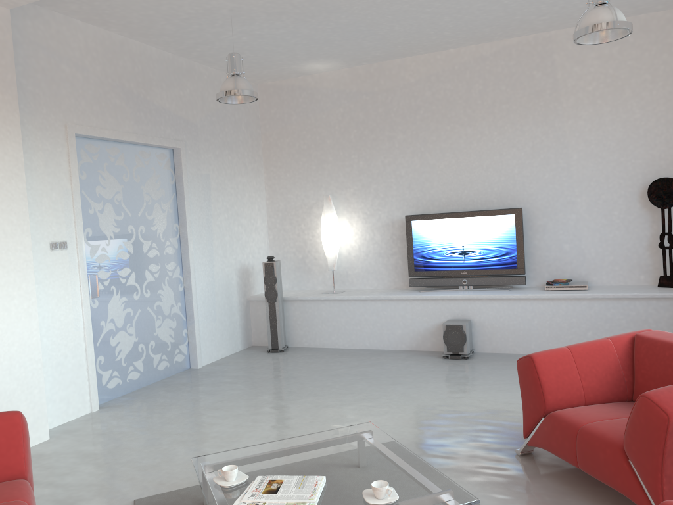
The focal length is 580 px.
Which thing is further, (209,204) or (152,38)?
(209,204)

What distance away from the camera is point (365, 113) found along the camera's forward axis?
742 cm

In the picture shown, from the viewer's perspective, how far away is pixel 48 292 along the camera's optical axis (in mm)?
4833

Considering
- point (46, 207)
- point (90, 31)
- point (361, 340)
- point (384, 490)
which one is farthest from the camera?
point (361, 340)

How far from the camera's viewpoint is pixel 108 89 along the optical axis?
5522mm

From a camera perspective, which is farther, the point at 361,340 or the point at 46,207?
the point at 361,340

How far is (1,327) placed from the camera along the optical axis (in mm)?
4227

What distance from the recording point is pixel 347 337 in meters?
7.10

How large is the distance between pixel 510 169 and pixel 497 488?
14.2ft

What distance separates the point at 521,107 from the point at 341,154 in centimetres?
228

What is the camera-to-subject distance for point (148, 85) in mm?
6024

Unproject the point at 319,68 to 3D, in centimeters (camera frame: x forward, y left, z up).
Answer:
(741, 21, 234)

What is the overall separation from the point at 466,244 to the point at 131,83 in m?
4.02

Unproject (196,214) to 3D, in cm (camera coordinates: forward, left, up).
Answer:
(668, 160, 43)

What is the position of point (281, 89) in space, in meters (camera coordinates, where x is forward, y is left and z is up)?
(7.88, 0.74, 2.20)

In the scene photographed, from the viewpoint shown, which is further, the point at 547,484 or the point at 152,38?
the point at 152,38

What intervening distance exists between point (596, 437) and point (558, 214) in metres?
4.06

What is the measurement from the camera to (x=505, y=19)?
5973 mm

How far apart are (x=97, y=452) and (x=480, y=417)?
2.82 meters

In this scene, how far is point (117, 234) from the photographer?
18.6 feet

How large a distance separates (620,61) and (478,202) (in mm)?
2098

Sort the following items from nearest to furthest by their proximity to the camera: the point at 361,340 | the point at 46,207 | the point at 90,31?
1. the point at 46,207
2. the point at 90,31
3. the point at 361,340

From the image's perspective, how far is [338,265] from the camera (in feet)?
25.4
